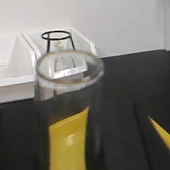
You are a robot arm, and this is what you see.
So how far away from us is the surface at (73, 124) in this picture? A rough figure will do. 10 cm
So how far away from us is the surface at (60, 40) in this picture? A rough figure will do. 111 cm
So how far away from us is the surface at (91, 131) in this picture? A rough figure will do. 10 cm
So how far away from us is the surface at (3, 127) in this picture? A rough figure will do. 11 cm
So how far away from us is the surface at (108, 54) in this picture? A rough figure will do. 132 cm
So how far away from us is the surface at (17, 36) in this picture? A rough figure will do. 117 cm
